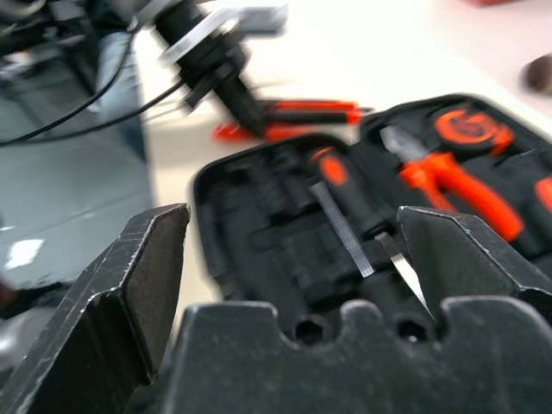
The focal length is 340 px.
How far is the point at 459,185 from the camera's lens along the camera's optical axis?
0.863 ft

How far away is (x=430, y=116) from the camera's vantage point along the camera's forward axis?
12.36 inches

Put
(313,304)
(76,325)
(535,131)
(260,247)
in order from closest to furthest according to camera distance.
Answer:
(76,325) → (313,304) → (260,247) → (535,131)

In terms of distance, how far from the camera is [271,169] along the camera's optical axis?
291 millimetres

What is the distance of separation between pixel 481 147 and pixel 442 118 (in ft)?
0.144

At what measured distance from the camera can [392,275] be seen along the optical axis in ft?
0.722

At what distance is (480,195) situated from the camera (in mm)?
253

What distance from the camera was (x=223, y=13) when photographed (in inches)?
10.19

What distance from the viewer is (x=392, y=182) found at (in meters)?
0.261

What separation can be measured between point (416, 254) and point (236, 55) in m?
0.244

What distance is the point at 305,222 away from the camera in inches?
10.26

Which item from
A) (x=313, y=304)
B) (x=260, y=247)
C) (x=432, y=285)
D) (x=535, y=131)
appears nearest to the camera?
(x=432, y=285)

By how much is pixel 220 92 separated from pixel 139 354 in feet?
0.885

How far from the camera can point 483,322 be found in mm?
51

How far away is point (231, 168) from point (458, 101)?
224 mm

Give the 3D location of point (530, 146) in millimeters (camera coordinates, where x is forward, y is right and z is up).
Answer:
(282, 216, 51)

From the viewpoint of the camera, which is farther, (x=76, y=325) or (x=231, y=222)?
(x=231, y=222)

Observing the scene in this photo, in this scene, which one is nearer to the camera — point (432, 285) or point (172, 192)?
point (432, 285)

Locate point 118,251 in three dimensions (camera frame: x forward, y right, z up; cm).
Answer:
(6.6, -3.0, -0.9)

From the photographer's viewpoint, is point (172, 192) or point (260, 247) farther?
point (172, 192)

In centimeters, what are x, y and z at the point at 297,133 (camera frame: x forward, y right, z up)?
(34.2, 2.6, 7.4)

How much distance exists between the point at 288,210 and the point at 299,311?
0.267 ft

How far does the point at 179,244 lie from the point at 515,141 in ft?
1.017
